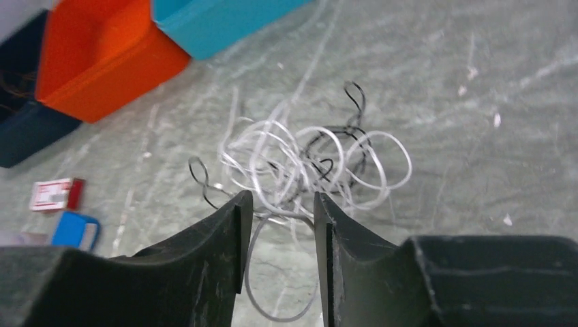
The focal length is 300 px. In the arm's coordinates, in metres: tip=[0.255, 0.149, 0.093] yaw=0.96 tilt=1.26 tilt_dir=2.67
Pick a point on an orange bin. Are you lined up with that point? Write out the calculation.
Orange bin: at (105, 63)
Where the gripper would land if it went straight down: (332, 224)
Gap right in the image ≈ -0.223 m
Gap up in the image ≈ 0.175 m
Image right, in the arm's axes = (cos(yaw), sin(yaw)) = (cos(0.96), sin(0.96)) = (0.574, 0.819)
Image up, in the arm's axes = (-sin(yaw), cos(yaw)) = (-0.819, 0.574)
Move = gap right × image right + gap up × image up = -0.223 × (0.574, 0.819) + 0.175 × (-0.819, 0.574) = (-0.271, -0.082) m
Target = tip + move = (0.255, 0.149) + (-0.271, -0.082) = (-0.016, 0.067) m
Distance to move = √((-0.271)² + (-0.082)²) = 0.283 m
Lined up (within 0.02 m)? 0.283 ≥ 0.02, so no
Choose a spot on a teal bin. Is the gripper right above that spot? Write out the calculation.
Teal bin: at (205, 24)
Where the gripper would land if it went straight down: (332, 224)
Gap right in the image ≈ -0.109 m
Gap up in the image ≈ 0.202 m
Image right, in the arm's axes = (cos(yaw), sin(yaw)) = (cos(0.96), sin(0.96)) = (0.574, 0.819)
Image up, in the arm's axes = (-sin(yaw), cos(yaw)) = (-0.819, 0.574)
Move = gap right × image right + gap up × image up = -0.109 × (0.574, 0.819) + 0.202 × (-0.819, 0.574) = (-0.228, 0.027) m
Target = tip + move = (0.255, 0.149) + (-0.228, 0.027) = (0.027, 0.176) m
Distance to move = √((-0.228)² + 0.027²) = 0.230 m
Lined up (within 0.02 m)? 0.230 ≥ 0.02, so no
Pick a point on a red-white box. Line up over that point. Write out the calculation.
Red-white box: at (56, 193)
Where the gripper would land if it went straight down: (332, 224)
Gap right in the image ≈ -0.332 m
Gap up in the image ≈ 0.054 m
Image right, in the arm's axes = (cos(yaw), sin(yaw)) = (cos(0.96), sin(0.96)) = (0.574, 0.819)
Image up, in the arm's axes = (-sin(yaw), cos(yaw)) = (-0.819, 0.574)
Move = gap right × image right + gap up × image up = -0.332 × (0.574, 0.819) + 0.054 × (-0.819, 0.574) = (-0.235, -0.241) m
Target = tip + move = (0.255, 0.149) + (-0.235, -0.241) = (0.020, -0.092) m
Distance to move = √((-0.235)² + (-0.241)²) = 0.337 m
Lined up already (within 0.02 m)? 0.337 ≥ 0.02, so no
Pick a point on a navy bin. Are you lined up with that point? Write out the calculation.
Navy bin: at (35, 125)
Where the gripper would land if it went straight down: (332, 224)
Gap right in the image ≈ -0.378 m
Gap up in the image ≈ 0.144 m
Image right, in the arm's axes = (cos(yaw), sin(yaw)) = (cos(0.96), sin(0.96)) = (0.574, 0.819)
Image up, in the arm's axes = (-sin(yaw), cos(yaw)) = (-0.819, 0.574)
Move = gap right × image right + gap up × image up = -0.378 × (0.574, 0.819) + 0.144 × (-0.819, 0.574) = (-0.335, -0.227) m
Target = tip + move = (0.255, 0.149) + (-0.335, -0.227) = (-0.080, -0.078) m
Distance to move = √((-0.335)² + (-0.227)²) = 0.405 m
Lined up (within 0.02 m)? 0.405 ≥ 0.02, so no
